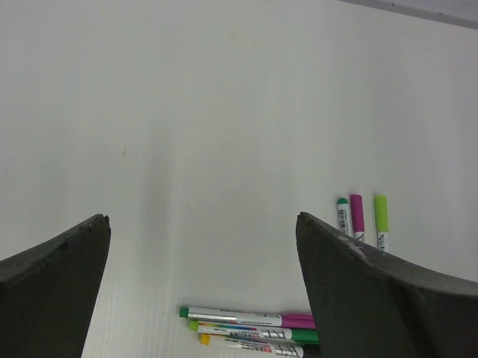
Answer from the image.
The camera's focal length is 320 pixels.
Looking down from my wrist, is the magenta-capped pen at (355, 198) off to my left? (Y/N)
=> N.
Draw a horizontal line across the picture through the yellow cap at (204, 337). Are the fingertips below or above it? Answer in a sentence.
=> The fingertips appear above the yellow cap at (204, 337) in the picture.
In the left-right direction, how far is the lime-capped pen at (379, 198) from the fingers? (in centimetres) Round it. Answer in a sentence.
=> The left/right displacement of the lime-capped pen at (379, 198) relative to the tool tip is 20 centimetres to the right.
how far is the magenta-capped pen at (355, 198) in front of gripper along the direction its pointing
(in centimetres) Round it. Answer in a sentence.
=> To be level with the magenta-capped pen at (355, 198), the gripper must still advance 13 centimetres.
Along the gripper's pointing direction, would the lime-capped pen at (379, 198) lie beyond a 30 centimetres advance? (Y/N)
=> N.
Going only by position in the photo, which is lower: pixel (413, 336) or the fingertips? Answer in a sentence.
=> In the photo, pixel (413, 336) appears lower than the fingertips.
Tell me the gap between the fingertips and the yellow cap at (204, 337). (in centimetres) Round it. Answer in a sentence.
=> The distance separating the yellow cap at (204, 337) from the fingertips is 20 centimetres.
